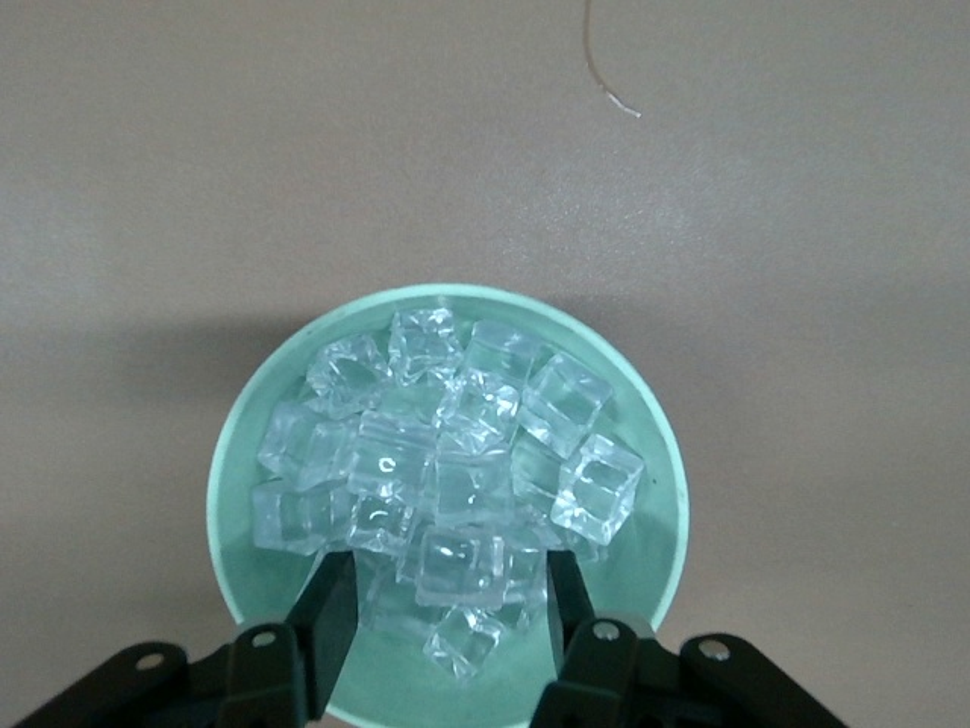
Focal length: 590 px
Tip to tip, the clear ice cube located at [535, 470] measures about 2.4 cm.
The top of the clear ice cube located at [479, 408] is 2.9 cm above the table.
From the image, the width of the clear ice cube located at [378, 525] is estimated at 1.8 cm.
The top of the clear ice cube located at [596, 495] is 3.7 cm above the table.
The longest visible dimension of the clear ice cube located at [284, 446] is 2.2 cm.
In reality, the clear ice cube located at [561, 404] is 2.3 cm wide.
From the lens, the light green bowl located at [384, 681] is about 18.4 cm away.
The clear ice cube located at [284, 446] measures 1.3 cm across.
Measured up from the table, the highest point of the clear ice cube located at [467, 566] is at 3.4 cm.
